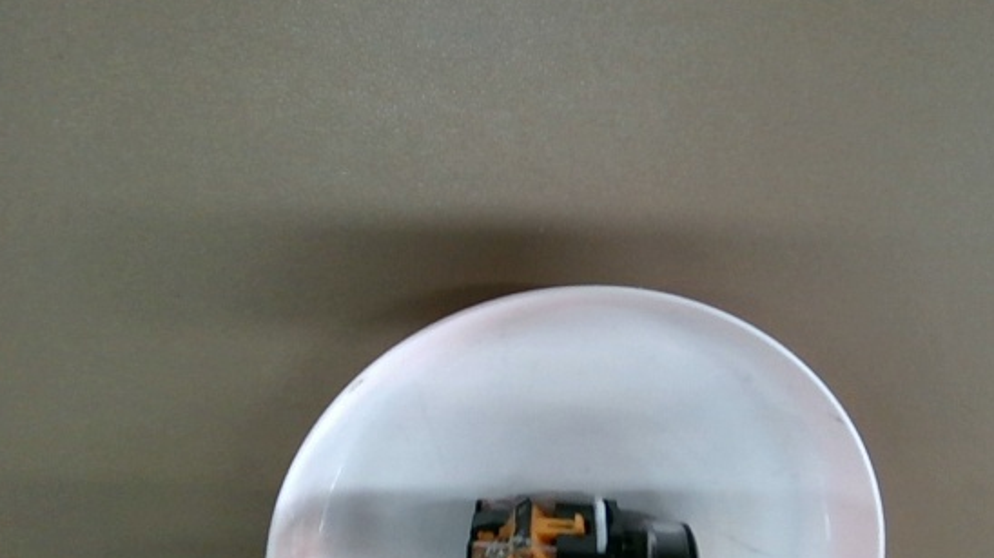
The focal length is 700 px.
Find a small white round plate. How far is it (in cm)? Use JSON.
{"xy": [637, 397], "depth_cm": 21.1}
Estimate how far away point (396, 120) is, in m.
0.19
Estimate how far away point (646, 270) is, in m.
0.20
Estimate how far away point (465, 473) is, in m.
0.21
